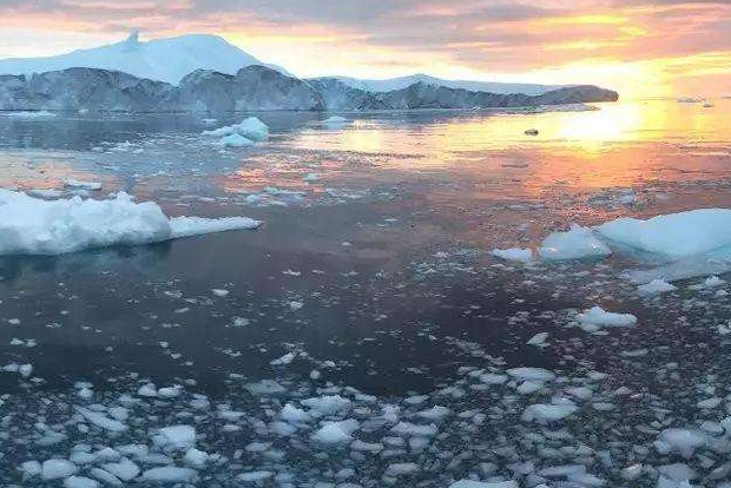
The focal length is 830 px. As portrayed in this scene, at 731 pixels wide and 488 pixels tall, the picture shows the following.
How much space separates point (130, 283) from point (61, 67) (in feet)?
164

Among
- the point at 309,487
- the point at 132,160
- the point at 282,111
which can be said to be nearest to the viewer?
the point at 309,487

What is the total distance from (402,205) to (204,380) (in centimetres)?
720

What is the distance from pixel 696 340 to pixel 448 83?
6694cm

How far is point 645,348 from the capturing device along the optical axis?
5402 mm

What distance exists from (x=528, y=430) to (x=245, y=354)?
6.27 feet

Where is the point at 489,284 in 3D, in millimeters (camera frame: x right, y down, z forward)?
(1047, 343, 7030)

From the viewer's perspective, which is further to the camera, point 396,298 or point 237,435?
point 396,298

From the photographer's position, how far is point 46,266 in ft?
25.1

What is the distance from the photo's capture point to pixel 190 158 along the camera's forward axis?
19.1 metres

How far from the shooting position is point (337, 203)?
11.7 m

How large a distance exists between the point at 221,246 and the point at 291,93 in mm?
50003

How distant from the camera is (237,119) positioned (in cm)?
4391

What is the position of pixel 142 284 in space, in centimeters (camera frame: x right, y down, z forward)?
(-192, 35, 701)

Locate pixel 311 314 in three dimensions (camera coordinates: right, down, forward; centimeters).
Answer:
(-40, 52, 612)

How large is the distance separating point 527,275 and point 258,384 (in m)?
3.44

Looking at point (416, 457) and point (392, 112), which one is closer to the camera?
point (416, 457)

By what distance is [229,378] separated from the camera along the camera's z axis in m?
4.77

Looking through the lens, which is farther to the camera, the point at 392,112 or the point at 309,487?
the point at 392,112

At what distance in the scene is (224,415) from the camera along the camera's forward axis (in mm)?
4241

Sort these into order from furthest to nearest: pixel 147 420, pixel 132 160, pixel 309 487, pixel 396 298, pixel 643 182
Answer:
1. pixel 132 160
2. pixel 643 182
3. pixel 396 298
4. pixel 147 420
5. pixel 309 487

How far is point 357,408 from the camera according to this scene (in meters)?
4.38

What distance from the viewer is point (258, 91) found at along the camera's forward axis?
56480 millimetres
